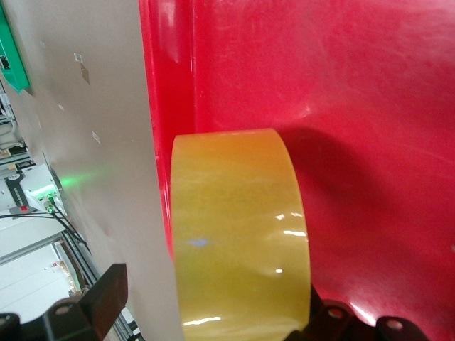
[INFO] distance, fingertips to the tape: 7 cm
